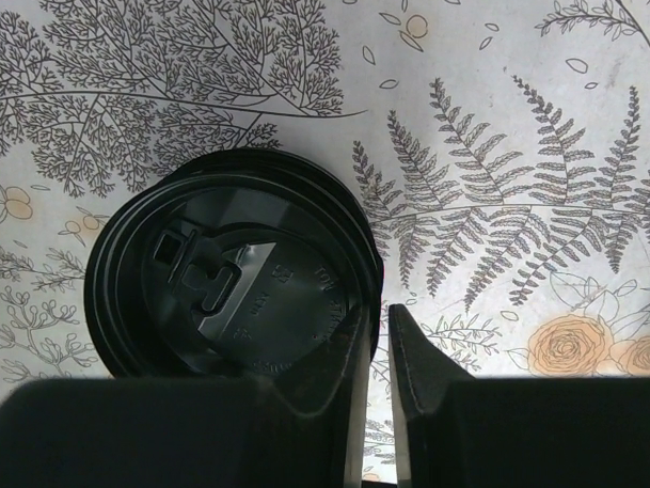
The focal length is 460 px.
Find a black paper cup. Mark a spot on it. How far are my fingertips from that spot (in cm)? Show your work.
Where the fingertips would meet: at (380, 307), depth ≈ 14.9 cm
Black paper cup: at (236, 263), depth ≈ 15.1 cm
Ahead = object depth − fingertip depth = 15.1 − 14.9 = 0.2 cm
Right of the fingertips ≈ -4.8 cm
Down from the fingertips ≈ -1.4 cm
Distance = √(ahead² + right² + down²) = √(0.2² + (-4.8)² + (-1.4)²) = 5.0 cm
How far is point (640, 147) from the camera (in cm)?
17.6
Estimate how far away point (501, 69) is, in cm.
16.4
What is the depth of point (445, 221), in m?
0.192
